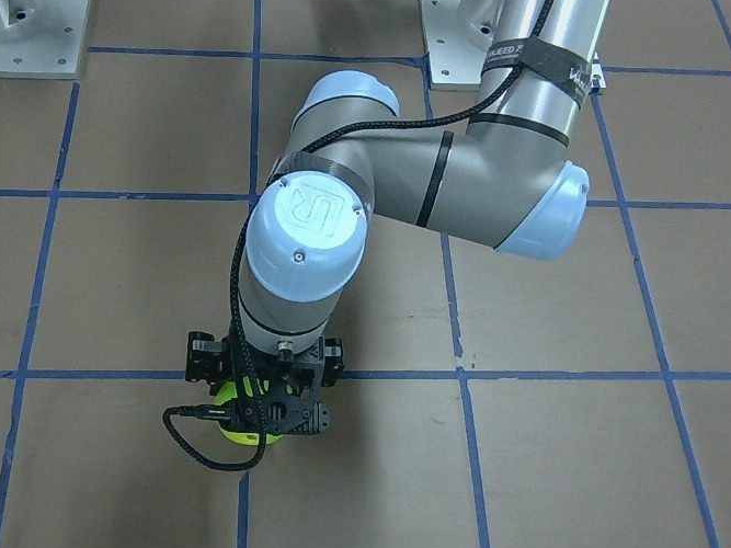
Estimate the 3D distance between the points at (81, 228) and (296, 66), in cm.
38.4
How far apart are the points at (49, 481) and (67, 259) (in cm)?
26.3
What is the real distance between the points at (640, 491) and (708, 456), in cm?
9.3
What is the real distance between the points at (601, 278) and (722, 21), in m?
0.53
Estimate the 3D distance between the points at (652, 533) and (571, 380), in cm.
17.5
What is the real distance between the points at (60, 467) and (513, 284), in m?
0.56
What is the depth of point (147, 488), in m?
0.79
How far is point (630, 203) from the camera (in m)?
0.99
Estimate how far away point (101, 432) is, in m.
0.81
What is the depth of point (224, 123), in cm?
102.7
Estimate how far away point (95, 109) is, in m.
1.03
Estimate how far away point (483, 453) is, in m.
0.82
